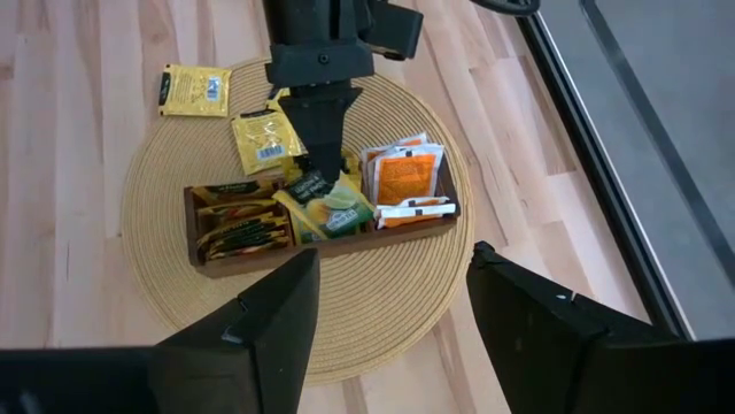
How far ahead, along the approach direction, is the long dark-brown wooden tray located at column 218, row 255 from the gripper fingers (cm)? 18.8 cm.
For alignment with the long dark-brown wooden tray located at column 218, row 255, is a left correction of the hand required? Yes.
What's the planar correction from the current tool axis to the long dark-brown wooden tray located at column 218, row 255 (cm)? Left by 13.6 cm and down by 9.8 cm.
